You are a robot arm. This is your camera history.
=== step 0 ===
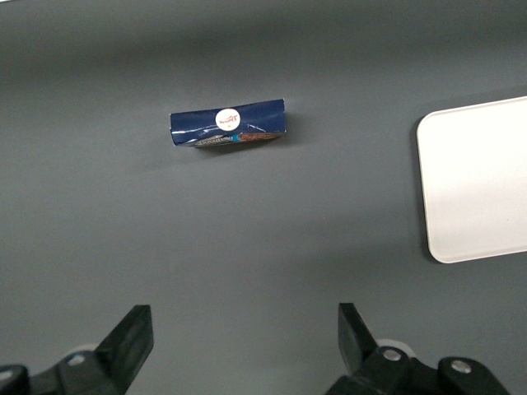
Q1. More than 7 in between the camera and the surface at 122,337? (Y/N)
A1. N

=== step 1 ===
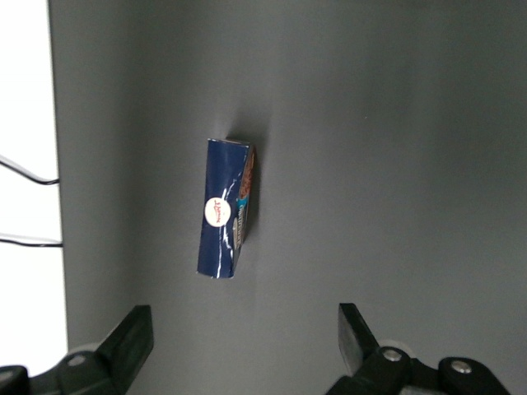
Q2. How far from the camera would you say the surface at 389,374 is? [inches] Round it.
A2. about 4 in

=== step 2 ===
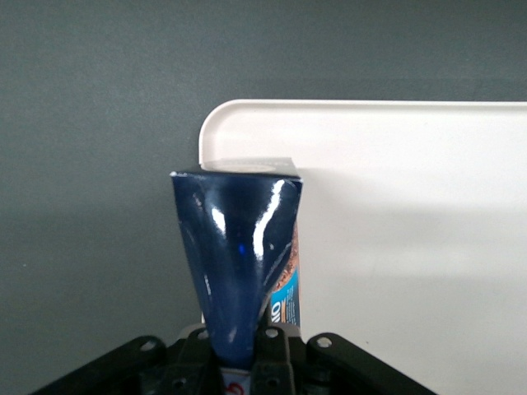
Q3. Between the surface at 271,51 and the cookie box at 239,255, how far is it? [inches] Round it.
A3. about 7 in

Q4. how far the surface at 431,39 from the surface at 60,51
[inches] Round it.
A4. about 10 in

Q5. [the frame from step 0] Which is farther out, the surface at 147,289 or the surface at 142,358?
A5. the surface at 147,289

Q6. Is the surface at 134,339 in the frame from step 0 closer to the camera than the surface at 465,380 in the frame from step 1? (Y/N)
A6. N

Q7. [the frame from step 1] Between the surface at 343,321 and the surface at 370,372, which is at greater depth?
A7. the surface at 343,321

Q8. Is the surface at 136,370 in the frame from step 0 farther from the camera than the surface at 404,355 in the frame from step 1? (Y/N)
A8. Y

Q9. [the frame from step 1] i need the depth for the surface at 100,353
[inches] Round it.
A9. about 5 in

